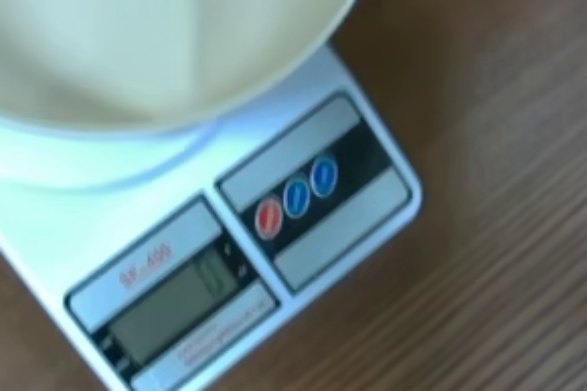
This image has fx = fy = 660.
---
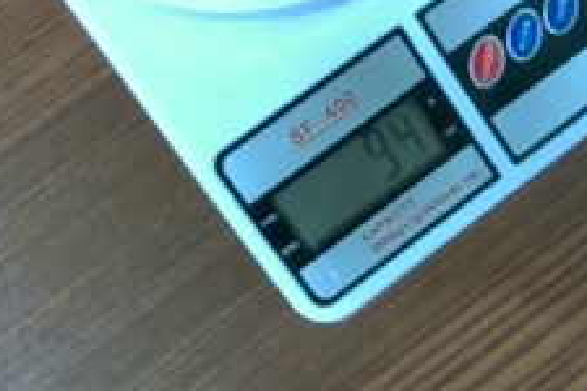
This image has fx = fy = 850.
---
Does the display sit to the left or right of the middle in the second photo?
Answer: right
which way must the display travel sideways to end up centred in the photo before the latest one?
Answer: right
